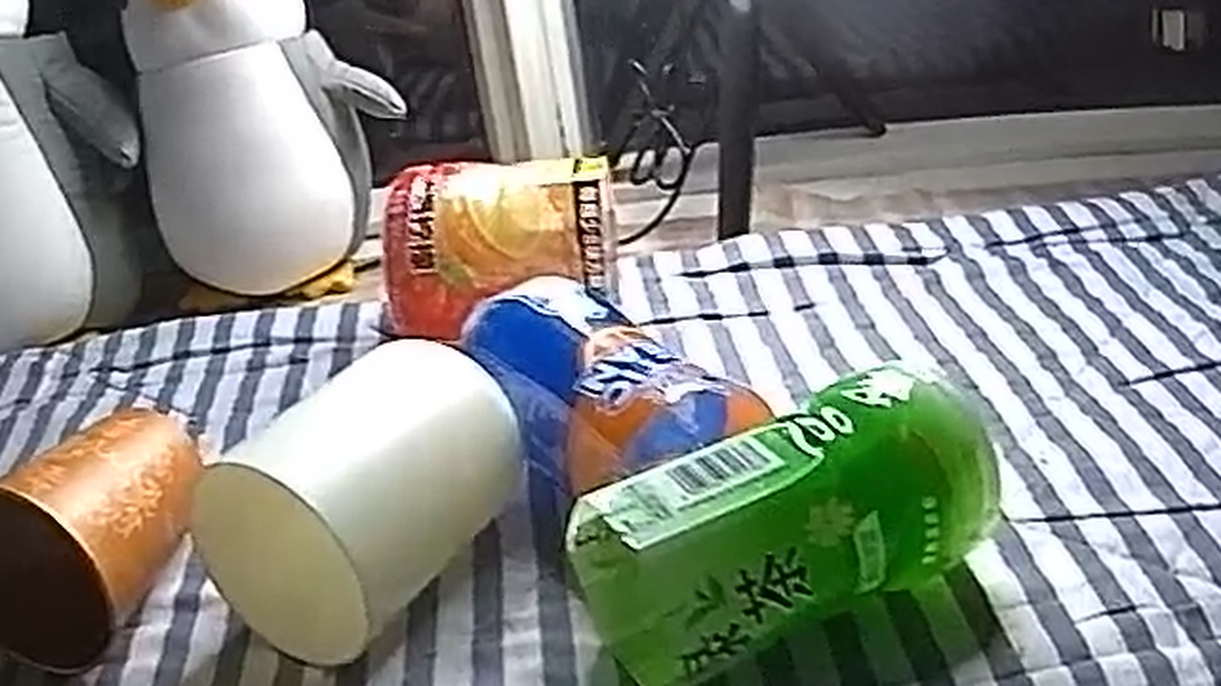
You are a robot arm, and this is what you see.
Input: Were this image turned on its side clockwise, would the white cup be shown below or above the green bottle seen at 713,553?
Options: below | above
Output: above
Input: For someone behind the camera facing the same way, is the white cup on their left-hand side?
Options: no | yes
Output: yes
